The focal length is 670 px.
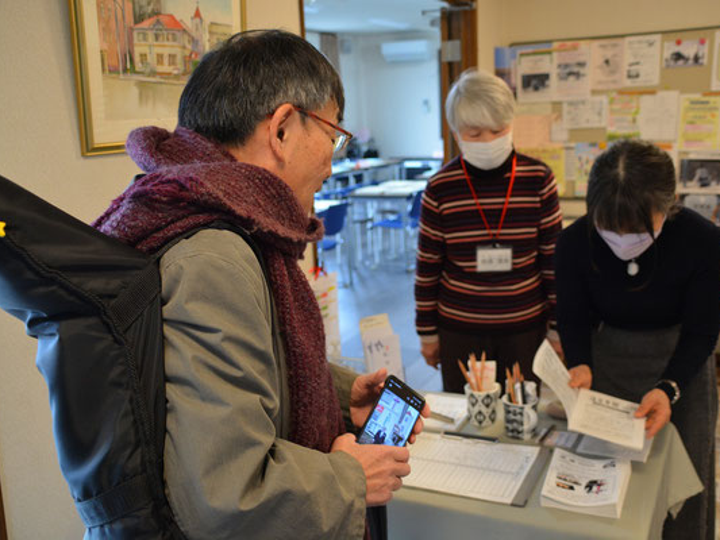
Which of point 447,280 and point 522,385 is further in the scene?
point 447,280

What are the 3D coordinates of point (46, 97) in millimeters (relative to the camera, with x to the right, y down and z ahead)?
(-615, -338, 1338)

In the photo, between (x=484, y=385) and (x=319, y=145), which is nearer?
(x=319, y=145)

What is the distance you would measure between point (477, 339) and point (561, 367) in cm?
70

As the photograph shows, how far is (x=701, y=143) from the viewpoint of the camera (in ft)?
12.3

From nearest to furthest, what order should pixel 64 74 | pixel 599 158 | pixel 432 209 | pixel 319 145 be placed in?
pixel 319 145 < pixel 64 74 < pixel 599 158 < pixel 432 209

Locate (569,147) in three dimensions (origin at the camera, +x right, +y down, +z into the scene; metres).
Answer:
(1.26, -0.74, 4.01)

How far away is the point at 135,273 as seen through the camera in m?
0.72

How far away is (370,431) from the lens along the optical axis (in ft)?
3.78

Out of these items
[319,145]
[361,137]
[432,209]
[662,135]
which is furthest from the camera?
[361,137]

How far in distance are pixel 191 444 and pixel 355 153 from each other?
10753 millimetres

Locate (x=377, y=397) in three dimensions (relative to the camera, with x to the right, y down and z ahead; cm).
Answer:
(3, 24, 124)

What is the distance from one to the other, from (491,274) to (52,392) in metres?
1.76

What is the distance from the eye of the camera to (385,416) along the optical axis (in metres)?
1.16

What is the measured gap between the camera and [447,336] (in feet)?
7.79

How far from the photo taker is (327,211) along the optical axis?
6.05m

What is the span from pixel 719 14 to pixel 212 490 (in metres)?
3.94

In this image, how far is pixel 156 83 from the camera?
1.60 meters

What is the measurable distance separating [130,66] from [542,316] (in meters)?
1.55

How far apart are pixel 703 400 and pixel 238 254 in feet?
4.88

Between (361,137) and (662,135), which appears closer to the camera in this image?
(662,135)

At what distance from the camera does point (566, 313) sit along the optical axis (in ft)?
6.04

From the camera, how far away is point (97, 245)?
700 mm
